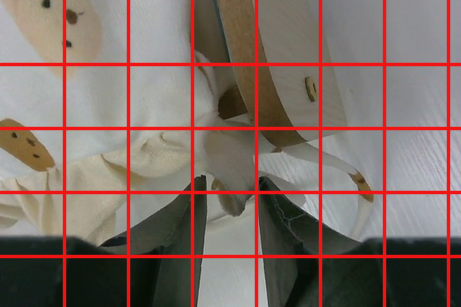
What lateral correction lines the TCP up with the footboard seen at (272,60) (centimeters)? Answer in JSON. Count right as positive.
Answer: {"right_cm": 1.4}
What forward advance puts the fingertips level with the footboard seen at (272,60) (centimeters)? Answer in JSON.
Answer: {"value_cm": 0.5}
